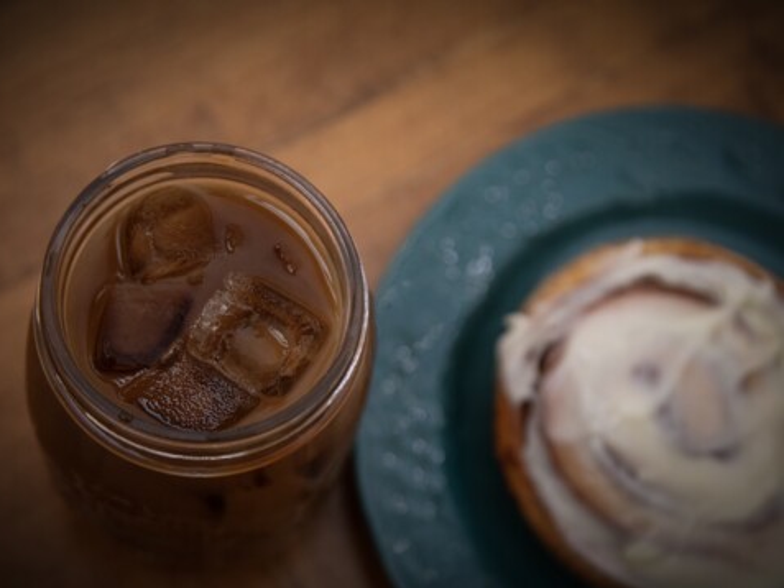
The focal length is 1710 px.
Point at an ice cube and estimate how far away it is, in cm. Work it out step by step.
Position in the image: (255, 335)
Endpoints: (201, 312), (311, 358)
Size in pixels = √((311 − 201)² + (358 − 312)²) = 119 px
Real size ≈ 2.7 cm
Depth = focal length × real size / size in pixels = 1710 × 2.7 / 119 = 38.8 cm
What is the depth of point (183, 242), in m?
0.385
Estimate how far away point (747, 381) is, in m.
0.468
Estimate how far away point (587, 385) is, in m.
0.465
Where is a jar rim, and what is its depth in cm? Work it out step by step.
Position in the image: (171, 437)
Endpoints: (46, 375), (365, 280)
Size in pixels = √((365 − 46)² + (375 − 280)²) = 333 px
Real size ≈ 7.2 cm
Depth = focal length × real size / size in pixels = 1710 × 7.2 / 333 = 37.0 cm
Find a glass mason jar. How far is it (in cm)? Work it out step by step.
Position in the image: (171, 459)
Endpoints: (181, 147), (201, 557)
Size in pixels = √((201 − 181)² + (557 − 147)²) = 410 px
Real size ≈ 9.3 cm
Depth = focal length × real size / size in pixels = 1710 × 9.3 / 410 = 38.8 cm
